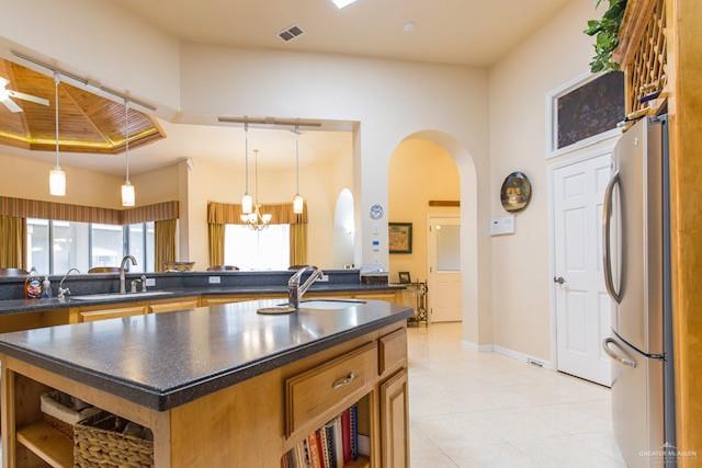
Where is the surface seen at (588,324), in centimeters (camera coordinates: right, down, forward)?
(207, 79, 333)

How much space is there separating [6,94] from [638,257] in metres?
4.83

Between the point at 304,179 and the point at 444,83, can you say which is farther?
the point at 304,179

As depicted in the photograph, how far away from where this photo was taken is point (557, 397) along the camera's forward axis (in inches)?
117

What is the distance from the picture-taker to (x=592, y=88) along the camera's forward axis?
336 centimetres

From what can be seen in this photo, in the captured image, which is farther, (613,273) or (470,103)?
(470,103)

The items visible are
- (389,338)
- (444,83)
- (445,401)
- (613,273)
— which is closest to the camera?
(389,338)

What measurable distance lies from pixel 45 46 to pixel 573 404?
470 centimetres

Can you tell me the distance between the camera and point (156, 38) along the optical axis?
369 cm

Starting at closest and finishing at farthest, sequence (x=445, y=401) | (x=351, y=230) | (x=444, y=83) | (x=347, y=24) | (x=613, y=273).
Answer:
1. (x=613, y=273)
2. (x=445, y=401)
3. (x=347, y=24)
4. (x=444, y=83)
5. (x=351, y=230)

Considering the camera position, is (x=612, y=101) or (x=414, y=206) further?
(x=414, y=206)

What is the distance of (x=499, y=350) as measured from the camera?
14.4ft

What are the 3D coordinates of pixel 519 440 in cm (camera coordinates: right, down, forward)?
(101, 124, 230)

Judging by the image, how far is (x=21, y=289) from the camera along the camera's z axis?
3053mm

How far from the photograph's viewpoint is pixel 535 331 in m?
3.91

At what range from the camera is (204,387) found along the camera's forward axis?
780mm

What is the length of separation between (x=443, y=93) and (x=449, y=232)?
9.53 feet

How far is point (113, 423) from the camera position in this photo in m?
1.06

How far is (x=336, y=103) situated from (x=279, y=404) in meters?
3.77

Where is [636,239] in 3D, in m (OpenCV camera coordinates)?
(1.22, 0.02, 1.63)

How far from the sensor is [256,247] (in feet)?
28.6

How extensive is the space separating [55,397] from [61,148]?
6.73m

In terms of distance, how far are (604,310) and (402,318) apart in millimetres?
2403
